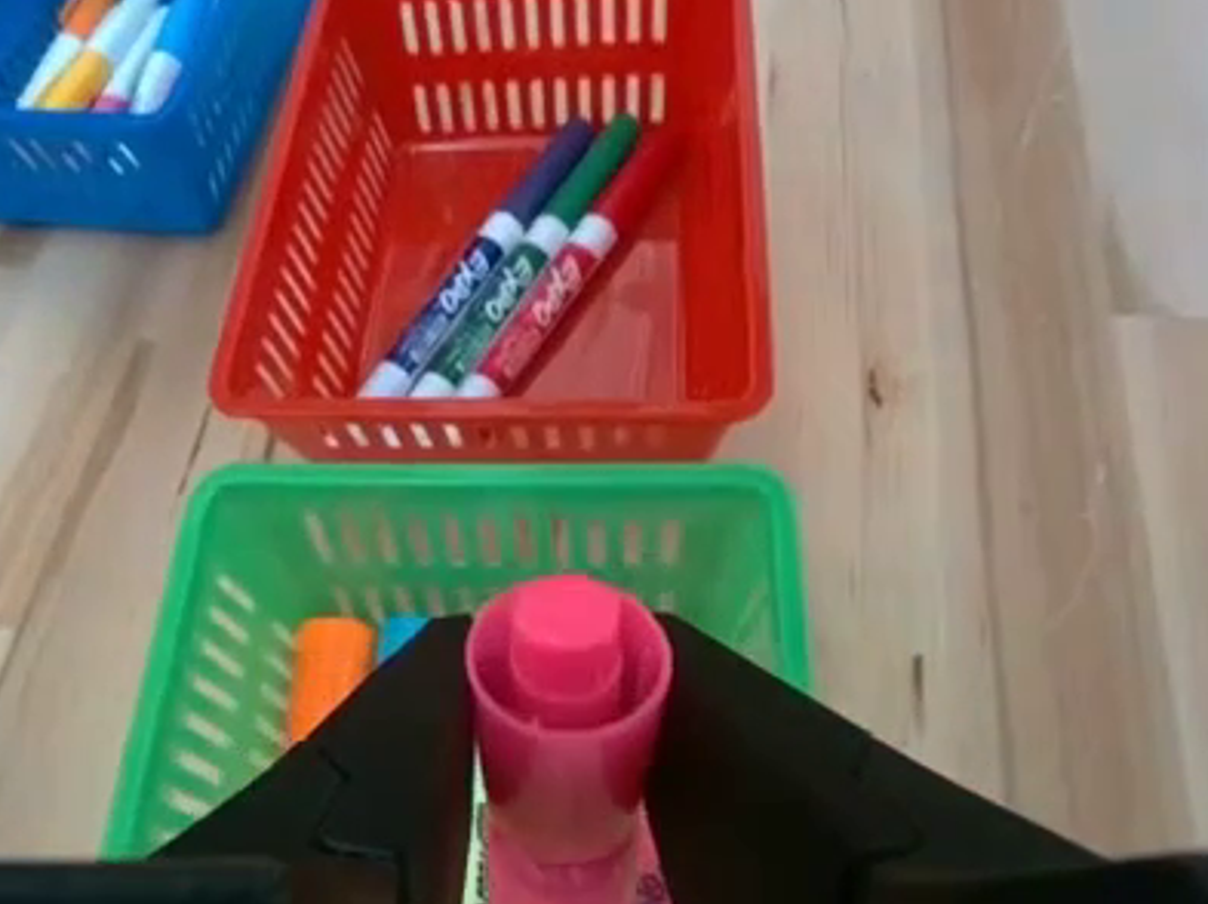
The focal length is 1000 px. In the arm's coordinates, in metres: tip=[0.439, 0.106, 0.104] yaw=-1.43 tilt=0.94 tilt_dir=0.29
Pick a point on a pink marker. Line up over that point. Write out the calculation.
Pink marker: at (564, 702)
Spot straight below the gripper: (562, 666)
Error right in the image ≈ 0.002 m
Error up in the image ≈ -0.010 m
Image right, in the arm's axes = (cos(yaw), sin(yaw)) = (cos(-1.43), sin(-1.43)) = (0.140, -0.990)
Image up, in the arm's axes = (-sin(yaw), cos(yaw)) = (0.990, 0.140)
Move = error right · image right + error up · image up = 0.002 · (0.140, -0.990) + (-0.010) · (0.990, 0.140) = (-0.010, -0.003) m
Target = tip + move = (0.439, 0.106) + (-0.010, -0.003) = (0.429, 0.103) m
Length of the move = √((-0.010)² + (-0.003)²) = 0.010 m
Lined up before the move (within 0.02 m)? 0.010 < 0.02, so yes
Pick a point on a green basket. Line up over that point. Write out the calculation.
Green basket: at (253, 588)
Spot straight below the gripper: (562, 666)
Error right in the image ≈ -0.069 m
Error up in the image ≈ 0.051 m
Image right, in the arm's axes = (cos(yaw), sin(yaw)) = (cos(-1.43), sin(-1.43)) = (0.140, -0.990)
Image up, in the arm's axes = (-sin(yaw), cos(yaw)) = (0.990, 0.140)
Move = error right · image right + error up · image up = -0.069 · (0.140, -0.990) + 0.051 · (0.990, 0.140) = (0.041, 0.075) m
Target = tip + move = (0.439, 0.106) + (0.041, 0.075) = (0.480, 0.181) m
Length of the move = √(0.041² + 0.075²) = 0.085 m
Lined up before the move (within 0.02 m)? 0.085 ≥ 0.02, so no
